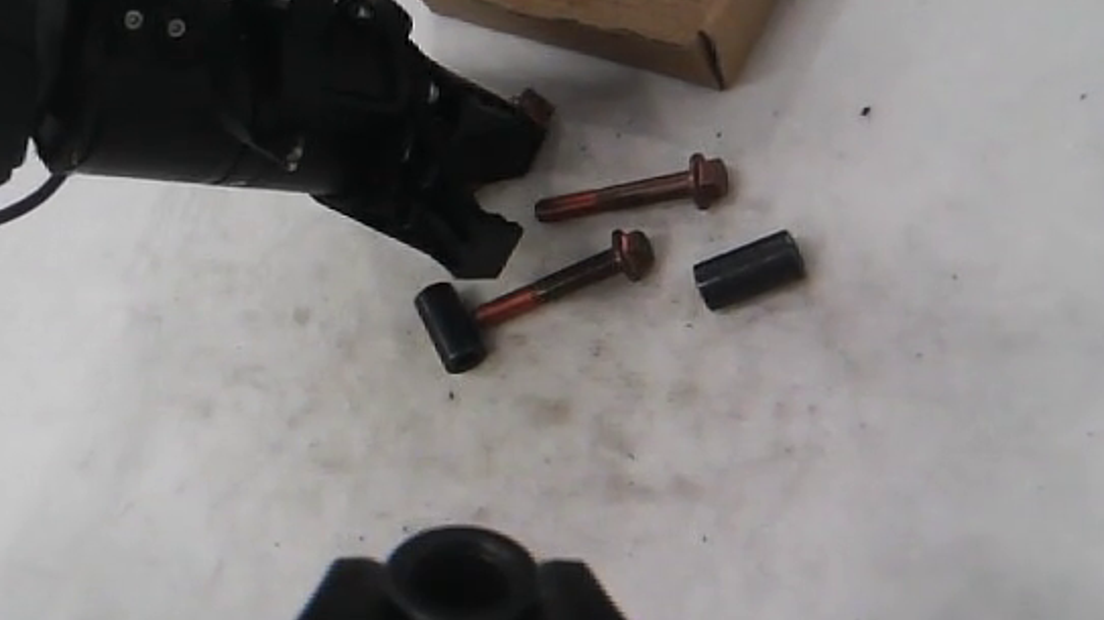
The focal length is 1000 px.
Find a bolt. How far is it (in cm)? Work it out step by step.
Pixel: (700, 186)
Edge pixels: (570, 194), (728, 179)
Apparent span = √((728 − 570)² + (194 − 179)²) = 159 px
Actual span ≈ 6.0 cm
Depth = focal length × actual span ÷ apparent span = 1000 × 6.0 ÷ 159 = 37.7 cm
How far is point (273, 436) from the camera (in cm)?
43.4
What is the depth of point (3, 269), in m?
0.543
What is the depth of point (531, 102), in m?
0.396
